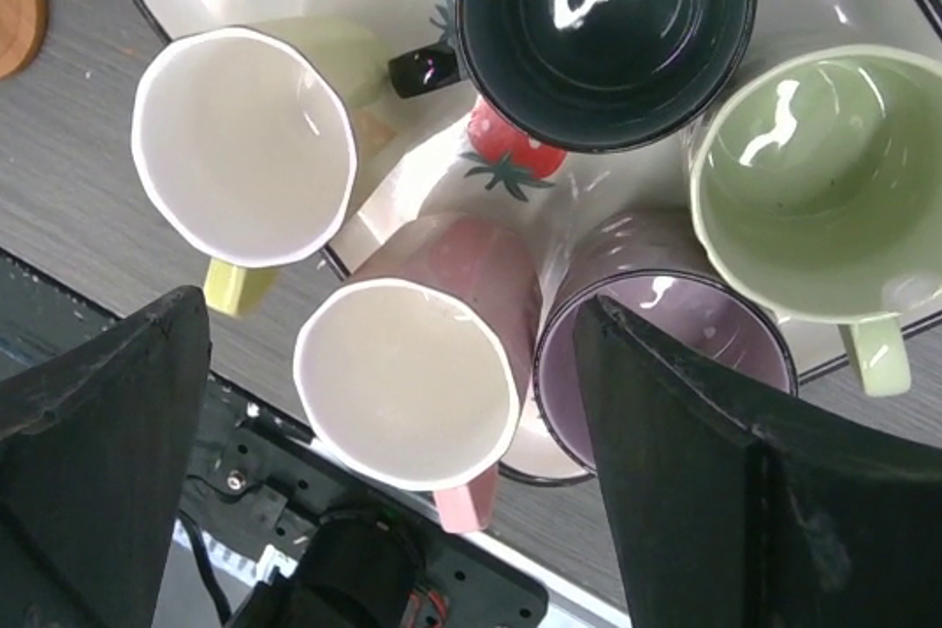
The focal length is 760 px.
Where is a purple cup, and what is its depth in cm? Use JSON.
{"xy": [640, 262], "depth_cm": 26.4}
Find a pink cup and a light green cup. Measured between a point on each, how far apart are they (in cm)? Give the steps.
Pink cup: pixel (412, 368), depth ≈ 28.1 cm
Light green cup: pixel (846, 153), depth ≈ 30.0 cm
Offset across the image ≈ 19.1 cm
Depth offset = 30.0 - 28.1 = 1.9 cm
Distance = √(offset across the image² + depth offset²) = √(19.1² + 1.9²) = 19.2 cm
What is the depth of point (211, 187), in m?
0.28
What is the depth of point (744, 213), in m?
0.31
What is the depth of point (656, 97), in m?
0.28
